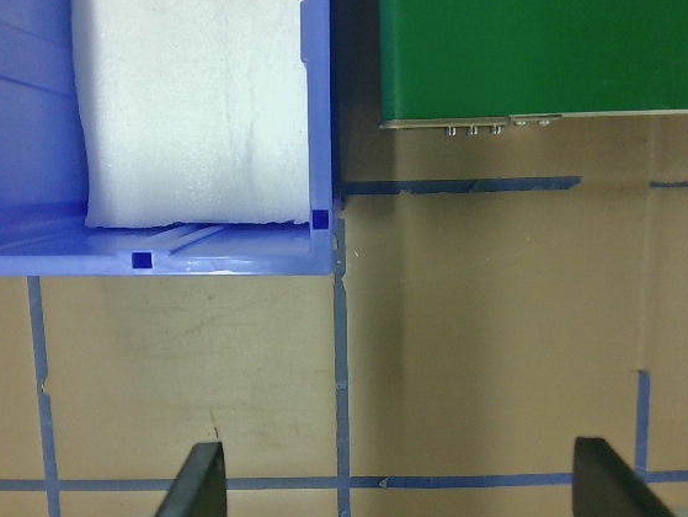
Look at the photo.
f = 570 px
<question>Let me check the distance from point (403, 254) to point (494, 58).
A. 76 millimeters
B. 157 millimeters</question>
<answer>B</answer>
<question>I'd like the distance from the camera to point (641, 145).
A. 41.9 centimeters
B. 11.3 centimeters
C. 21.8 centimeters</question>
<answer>A</answer>
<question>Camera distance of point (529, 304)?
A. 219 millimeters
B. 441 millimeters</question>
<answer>B</answer>
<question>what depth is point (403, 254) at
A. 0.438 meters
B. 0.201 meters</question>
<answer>A</answer>
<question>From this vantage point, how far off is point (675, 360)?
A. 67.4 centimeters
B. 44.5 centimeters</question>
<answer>B</answer>
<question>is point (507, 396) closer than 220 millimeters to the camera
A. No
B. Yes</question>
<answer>A</answer>
